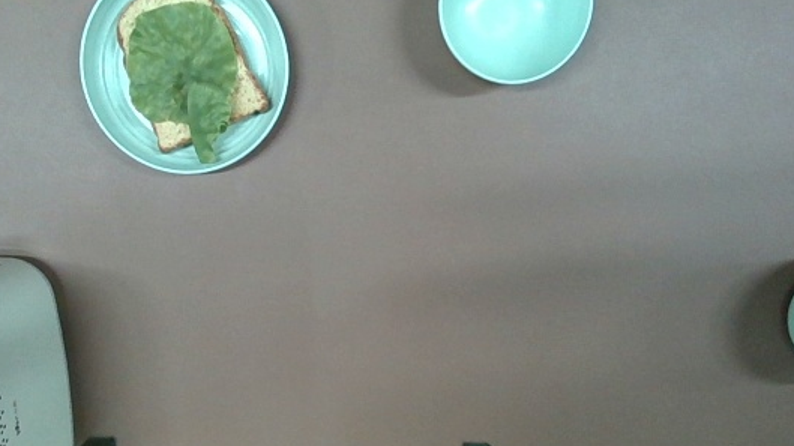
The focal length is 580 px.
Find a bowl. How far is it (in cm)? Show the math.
Location: (517, 0)
Opposite edges: (439, 3), (592, 3)
Size in pixels = 592 - 439 = 153 px
True size ~ 13.4 cm
Distance from the camera = focal length * true size / size in pixels = 580 * 13.4 / 153 = 50.8 cm
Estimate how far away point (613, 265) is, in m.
0.603
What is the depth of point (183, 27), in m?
0.539
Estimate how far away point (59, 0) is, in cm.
56.2
